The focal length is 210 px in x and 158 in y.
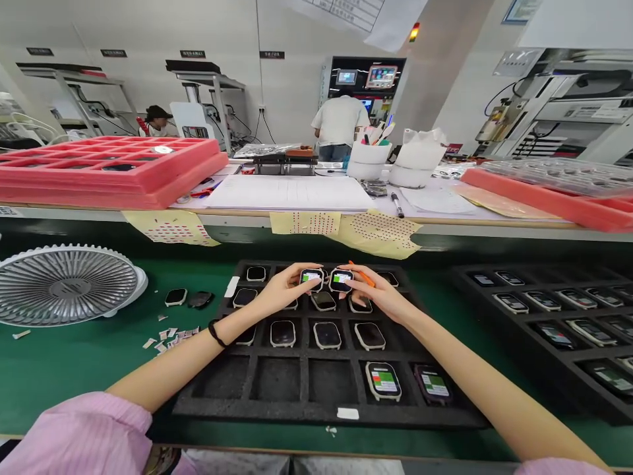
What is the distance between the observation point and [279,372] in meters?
0.282

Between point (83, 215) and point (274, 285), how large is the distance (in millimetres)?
414

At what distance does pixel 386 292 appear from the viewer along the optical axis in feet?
1.070

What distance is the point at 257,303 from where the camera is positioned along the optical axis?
0.960 feet

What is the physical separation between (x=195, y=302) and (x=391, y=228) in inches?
17.37

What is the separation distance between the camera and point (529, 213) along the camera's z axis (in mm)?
424

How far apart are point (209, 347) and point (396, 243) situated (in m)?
0.376

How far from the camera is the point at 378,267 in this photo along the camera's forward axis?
489mm

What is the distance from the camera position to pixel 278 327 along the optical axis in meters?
0.331

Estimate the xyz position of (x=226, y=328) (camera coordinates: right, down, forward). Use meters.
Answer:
(-0.121, 0.162, 0.269)

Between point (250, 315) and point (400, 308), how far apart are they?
0.215 m

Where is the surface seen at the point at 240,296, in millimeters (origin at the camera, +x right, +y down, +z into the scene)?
(-140, 145, 374)

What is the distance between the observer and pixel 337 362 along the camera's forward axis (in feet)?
0.993

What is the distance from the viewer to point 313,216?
1.212 feet

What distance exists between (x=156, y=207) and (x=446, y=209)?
0.507m

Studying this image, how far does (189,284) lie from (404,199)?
53.8 centimetres

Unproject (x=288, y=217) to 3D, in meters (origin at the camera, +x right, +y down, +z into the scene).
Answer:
(-0.050, -0.047, 0.368)

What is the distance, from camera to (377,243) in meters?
0.425
